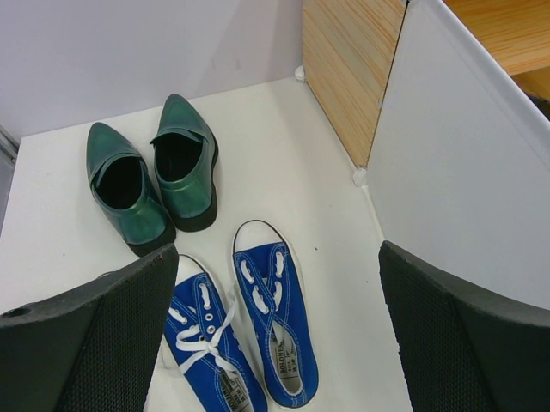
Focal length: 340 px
The range from the camera to pixel (234, 47) is 658 millimeters.
The actual distance between pixel (26, 92) and pixel (234, 47) is close to 394 millimeters.
In camera coordinates, pixel (161, 242) has a depth of 502 millimeters.
The distance of pixel (161, 242) from pixel (73, 147) is about 328 millimeters.
The distance separating pixel (261, 348) and pixel (245, 224) is roughly 179 millimeters.
Relative to the camera, pixel (411, 279) sits at a depth of 111 millimeters.
From where the picture was taken, pixel (261, 348) is about 384 millimeters away.
